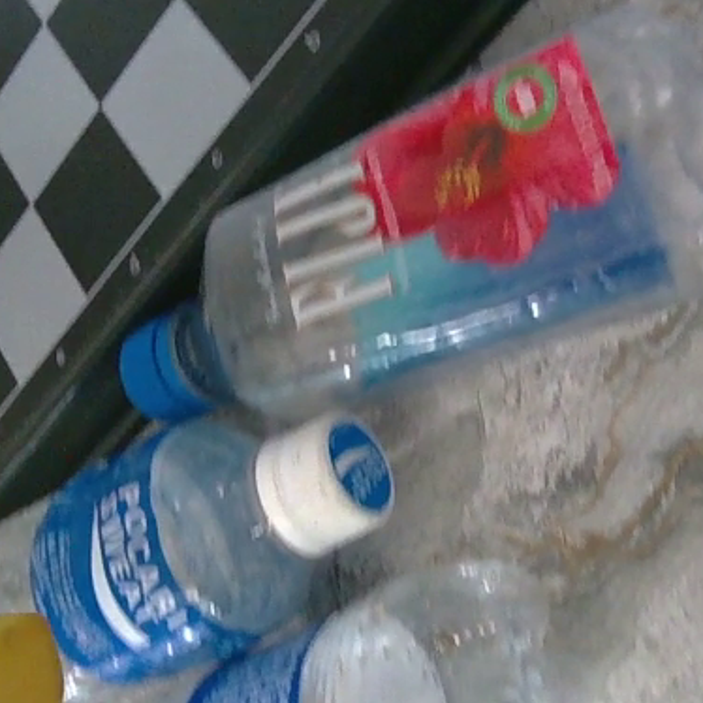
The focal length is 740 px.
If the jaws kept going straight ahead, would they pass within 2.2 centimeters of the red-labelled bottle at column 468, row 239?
No.
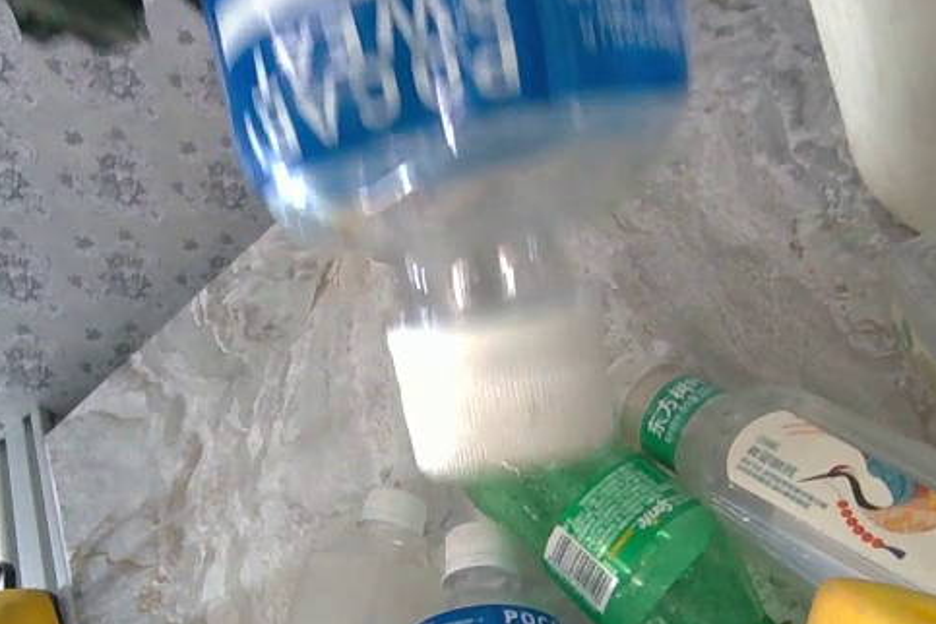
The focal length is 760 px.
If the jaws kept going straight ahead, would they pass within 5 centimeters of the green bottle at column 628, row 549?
No.
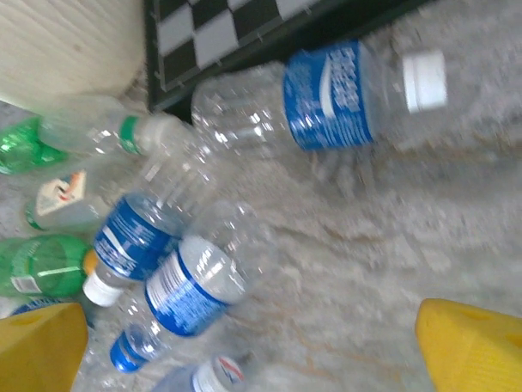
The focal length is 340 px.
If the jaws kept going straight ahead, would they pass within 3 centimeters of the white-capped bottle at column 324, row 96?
No.
